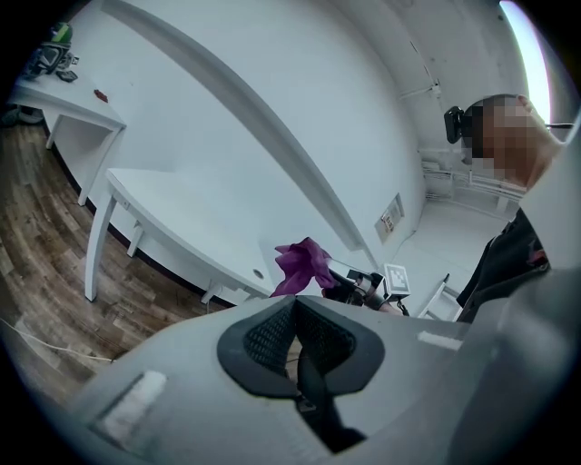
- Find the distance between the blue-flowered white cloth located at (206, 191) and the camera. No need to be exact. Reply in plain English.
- I can't answer that: there isn't a blue-flowered white cloth in the photo.
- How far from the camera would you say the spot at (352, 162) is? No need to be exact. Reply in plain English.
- In camera coordinates, the spot at (352, 162) has a depth of 40 in.
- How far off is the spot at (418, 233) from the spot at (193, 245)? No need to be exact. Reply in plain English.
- A string stretched from the spot at (193, 245) to the spot at (418, 233) would measure 103 in.
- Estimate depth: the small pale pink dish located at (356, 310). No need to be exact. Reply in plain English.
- No small pale pink dish in view, so I can't say.
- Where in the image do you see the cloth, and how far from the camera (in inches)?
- (302, 264), 10 in
